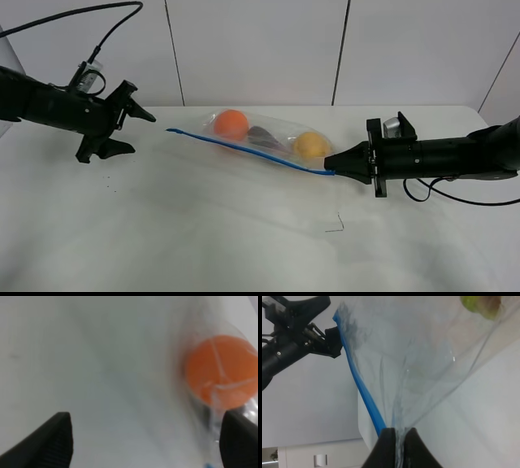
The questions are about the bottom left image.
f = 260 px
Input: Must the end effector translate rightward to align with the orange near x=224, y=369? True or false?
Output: true
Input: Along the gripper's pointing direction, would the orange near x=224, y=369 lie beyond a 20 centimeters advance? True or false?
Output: false
